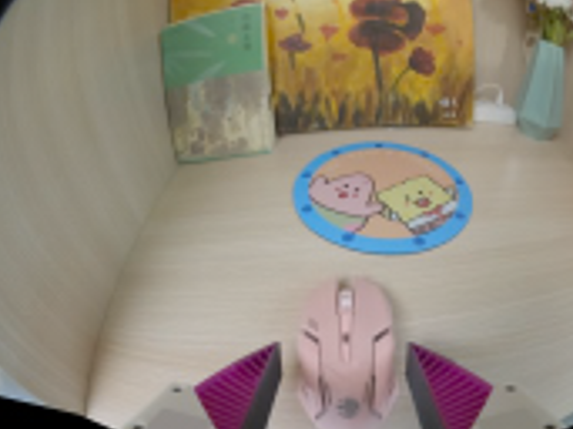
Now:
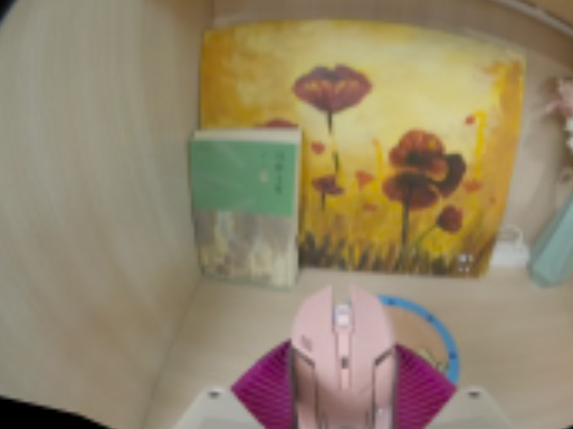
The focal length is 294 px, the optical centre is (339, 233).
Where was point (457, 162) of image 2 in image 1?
[416, 9]
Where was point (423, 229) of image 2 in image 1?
[397, 72]
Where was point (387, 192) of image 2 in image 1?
[353, 40]
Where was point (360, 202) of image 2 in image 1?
[328, 54]
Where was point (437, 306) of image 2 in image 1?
[429, 147]
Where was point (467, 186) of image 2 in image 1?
[431, 29]
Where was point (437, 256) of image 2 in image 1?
[418, 101]
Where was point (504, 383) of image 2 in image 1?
[526, 208]
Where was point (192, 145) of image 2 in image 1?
[164, 34]
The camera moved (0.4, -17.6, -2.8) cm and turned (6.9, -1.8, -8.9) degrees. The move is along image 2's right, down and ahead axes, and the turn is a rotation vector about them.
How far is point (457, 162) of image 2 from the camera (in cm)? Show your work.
Match in image 1: (416, 9)
Lens distortion: too large to triangulate
Estimated depth ≈ 40.3 cm
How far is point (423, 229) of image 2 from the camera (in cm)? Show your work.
Match in image 1: (397, 72)
Lens distortion: too large to triangulate
Estimated depth ≈ 45.7 cm
